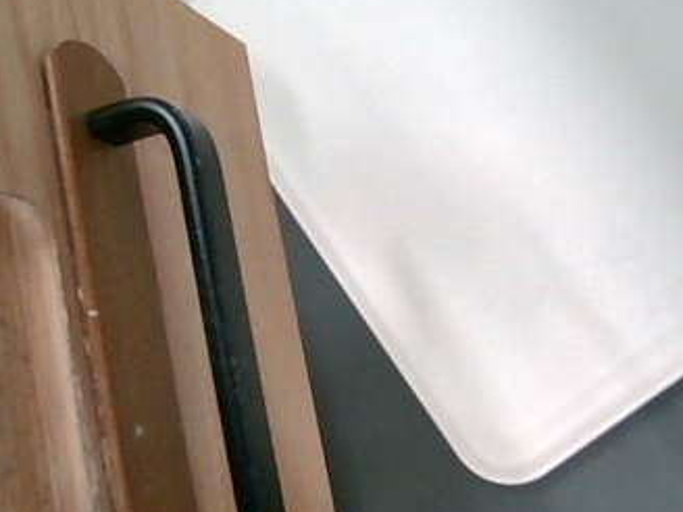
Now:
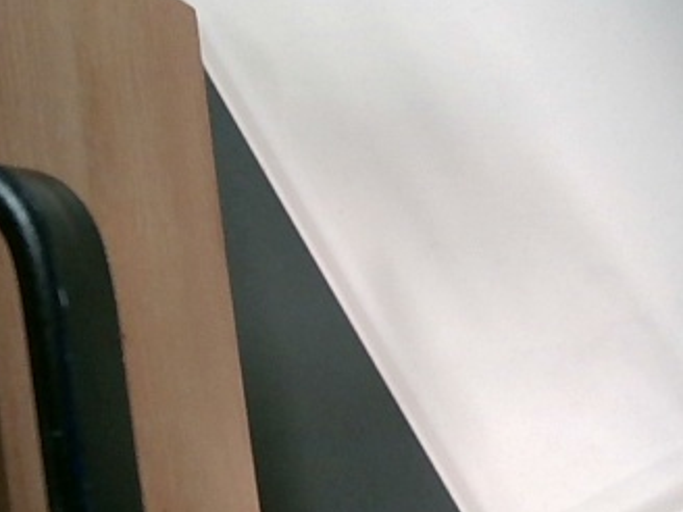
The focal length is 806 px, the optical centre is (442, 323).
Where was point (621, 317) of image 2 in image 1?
[557, 269]
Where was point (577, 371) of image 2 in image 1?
[528, 315]
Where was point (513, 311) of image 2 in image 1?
[474, 274]
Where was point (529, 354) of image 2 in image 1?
[490, 307]
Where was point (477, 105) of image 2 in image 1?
[434, 119]
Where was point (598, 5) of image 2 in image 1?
[518, 35]
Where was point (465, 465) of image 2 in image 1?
[448, 401]
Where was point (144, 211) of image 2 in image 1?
hidden
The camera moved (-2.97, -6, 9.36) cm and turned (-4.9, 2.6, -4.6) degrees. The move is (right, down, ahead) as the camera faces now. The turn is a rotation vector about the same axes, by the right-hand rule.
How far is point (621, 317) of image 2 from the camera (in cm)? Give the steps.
Match in image 1: (557, 269)
Lens distortion: small
Corrected for the turn = (557, 269) rotated by (4.9, -2.6, 4.6) degrees = (528, 208)
Parallax in y = 208 − 317 = -109 px
Pixels from centre = 208 − 323 = -115 px
Depth = (focal length × move down − pixels from centre × move ahead) / parallax = (806 × (-6) − (-115) × 9.36) / (-109) = (-4836 − (-1076.4)) / (-109) = -3759.6 / (-109) = 34.5 cm
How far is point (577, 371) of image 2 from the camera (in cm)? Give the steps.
Match in image 1: (528, 315)
Lens distortion: small
Corrected for the turn = (528, 315) rotated by (4.9, -2.6, 4.6) degrees = (495, 252)
Parallax in y = 252 − 371 = -119 px
Pixels from centre = 252 − 323 = -71 px
Depth = (focal length × move down − pixels from centre × move ahead) / parallax = (806 × (-6) − (-71) × 9.36) / (-119) = (-4836 − (-664.56)) / (-119) = -4171.44 / (-119) = 35.1 cm
